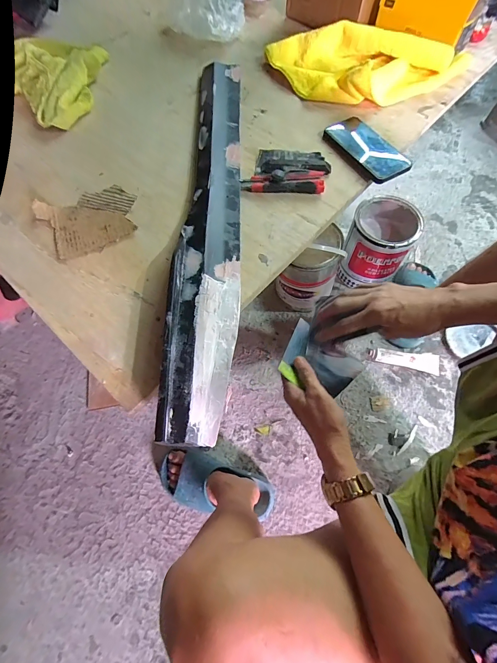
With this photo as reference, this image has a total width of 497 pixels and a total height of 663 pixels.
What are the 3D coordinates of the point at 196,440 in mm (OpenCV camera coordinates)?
(-58, 120, 332)

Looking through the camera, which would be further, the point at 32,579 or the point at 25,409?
the point at 25,409

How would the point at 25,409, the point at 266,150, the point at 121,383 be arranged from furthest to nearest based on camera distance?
the point at 25,409, the point at 266,150, the point at 121,383

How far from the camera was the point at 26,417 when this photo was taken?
803mm

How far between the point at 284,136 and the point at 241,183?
15.2 centimetres

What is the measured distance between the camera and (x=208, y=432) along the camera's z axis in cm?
34.2

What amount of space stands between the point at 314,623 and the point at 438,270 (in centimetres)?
93.4

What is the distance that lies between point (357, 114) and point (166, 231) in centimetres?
45.7

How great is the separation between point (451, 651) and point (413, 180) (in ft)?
3.938

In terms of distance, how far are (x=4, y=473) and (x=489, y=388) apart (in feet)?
3.405

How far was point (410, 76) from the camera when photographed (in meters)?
0.626

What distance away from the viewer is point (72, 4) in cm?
80.1

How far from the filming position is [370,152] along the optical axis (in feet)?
1.781

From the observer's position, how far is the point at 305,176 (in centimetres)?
51.1

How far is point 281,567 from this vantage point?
28.0 cm

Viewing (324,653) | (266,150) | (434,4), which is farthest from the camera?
(434,4)

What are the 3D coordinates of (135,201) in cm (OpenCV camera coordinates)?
(-19.4, -22.3, 51.8)

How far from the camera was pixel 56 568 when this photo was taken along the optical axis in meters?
0.661

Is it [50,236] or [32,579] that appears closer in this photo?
[50,236]

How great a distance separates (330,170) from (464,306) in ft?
1.092

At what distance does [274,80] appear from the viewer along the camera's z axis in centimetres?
65.5

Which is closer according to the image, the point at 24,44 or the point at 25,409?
the point at 24,44

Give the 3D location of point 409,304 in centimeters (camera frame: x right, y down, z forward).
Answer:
(19.4, -3.2, 36.3)
